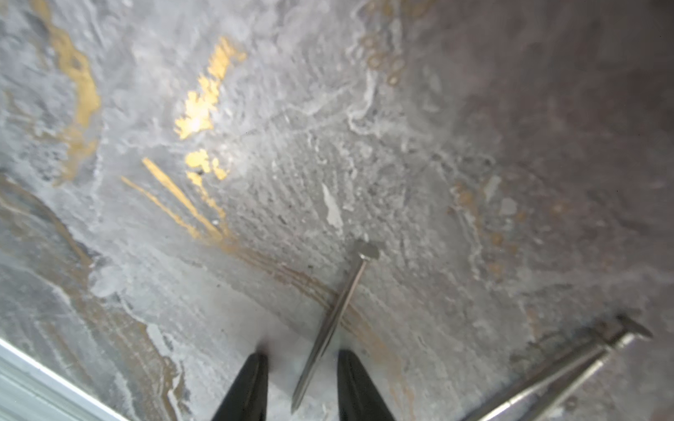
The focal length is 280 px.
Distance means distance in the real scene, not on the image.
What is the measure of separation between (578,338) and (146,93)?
134 mm

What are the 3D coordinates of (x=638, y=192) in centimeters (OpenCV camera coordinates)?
(6.9, -0.4, 7.2)

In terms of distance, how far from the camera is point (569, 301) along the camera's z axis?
0.282 ft

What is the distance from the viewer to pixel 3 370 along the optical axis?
93 mm

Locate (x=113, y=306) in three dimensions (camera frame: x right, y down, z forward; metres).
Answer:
(-0.071, 0.028, 0.082)

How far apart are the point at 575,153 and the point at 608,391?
3.36 inches

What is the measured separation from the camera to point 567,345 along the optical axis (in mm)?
93

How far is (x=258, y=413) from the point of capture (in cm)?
6.7

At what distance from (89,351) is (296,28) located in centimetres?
11.8

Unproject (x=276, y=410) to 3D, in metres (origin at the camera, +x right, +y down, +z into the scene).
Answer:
(-0.024, 0.071, 0.105)

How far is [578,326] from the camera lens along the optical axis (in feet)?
0.295

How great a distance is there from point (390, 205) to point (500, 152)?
0.087 ft

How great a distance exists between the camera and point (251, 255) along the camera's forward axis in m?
0.076

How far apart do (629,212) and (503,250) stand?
28 millimetres

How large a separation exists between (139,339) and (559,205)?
12.8 centimetres

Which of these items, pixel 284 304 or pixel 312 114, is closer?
pixel 312 114

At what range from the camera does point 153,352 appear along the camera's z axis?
0.091 meters

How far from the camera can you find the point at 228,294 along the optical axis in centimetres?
8.1

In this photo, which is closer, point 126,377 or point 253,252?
point 253,252

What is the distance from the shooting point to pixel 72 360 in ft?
0.300

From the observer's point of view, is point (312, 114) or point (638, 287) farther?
point (638, 287)
